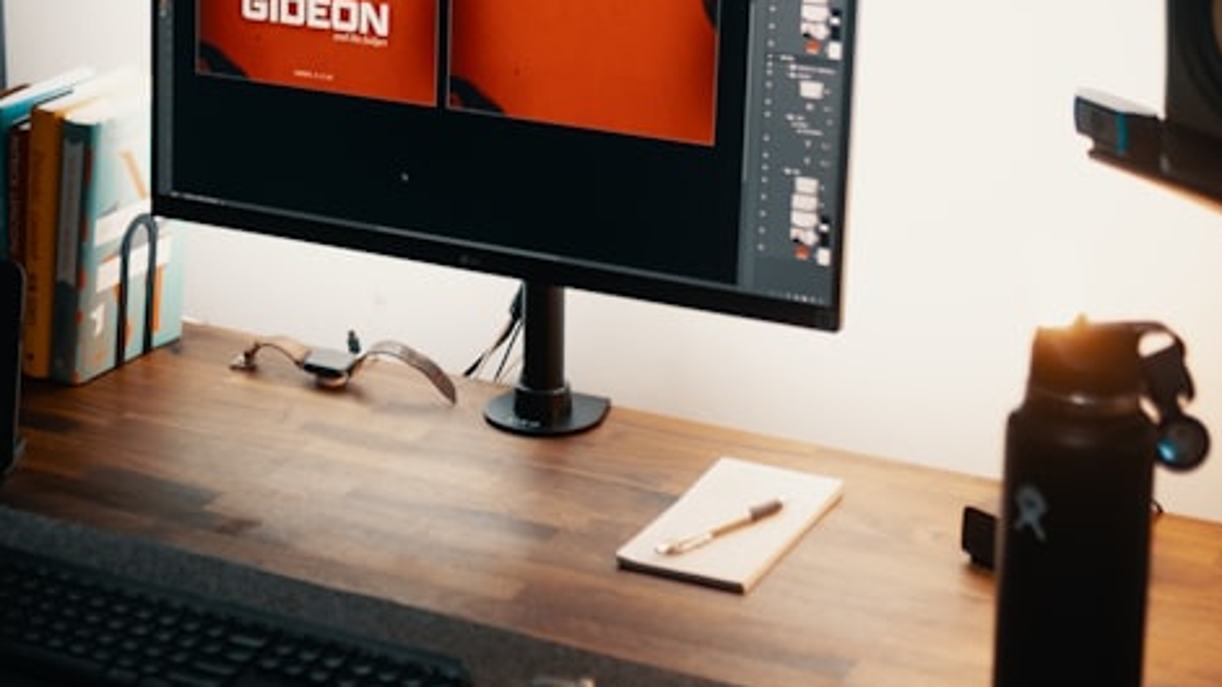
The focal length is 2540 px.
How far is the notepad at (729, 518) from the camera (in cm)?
180.9
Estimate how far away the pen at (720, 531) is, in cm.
179.2
